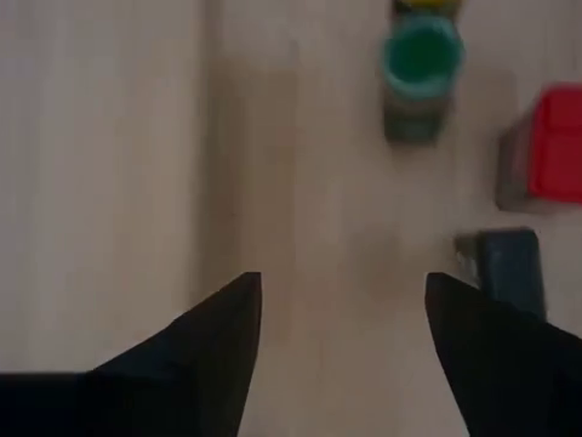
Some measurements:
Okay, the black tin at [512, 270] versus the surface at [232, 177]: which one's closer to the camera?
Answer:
The black tin at [512, 270].
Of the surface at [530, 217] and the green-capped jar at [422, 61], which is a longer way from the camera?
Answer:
The surface at [530, 217].
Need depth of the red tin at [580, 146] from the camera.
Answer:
20.2 cm.
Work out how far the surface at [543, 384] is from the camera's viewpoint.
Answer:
5.9 cm.
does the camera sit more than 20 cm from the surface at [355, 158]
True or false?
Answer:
True.
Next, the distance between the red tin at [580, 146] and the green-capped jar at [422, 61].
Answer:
9.7 cm.
